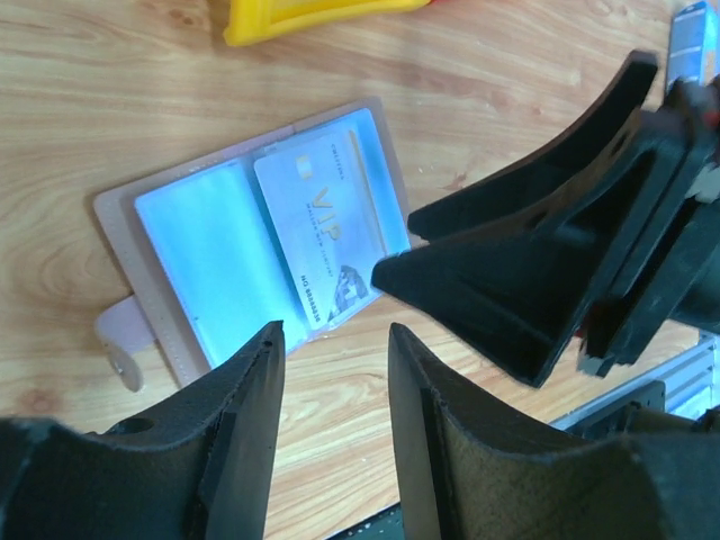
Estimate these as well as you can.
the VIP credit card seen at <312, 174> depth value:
9.4 in.
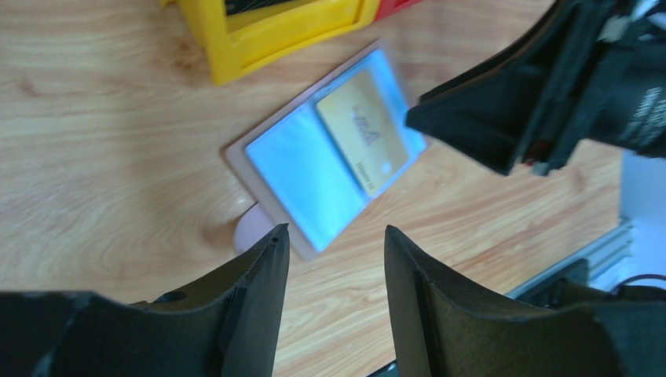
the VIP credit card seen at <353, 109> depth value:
10.2 in.
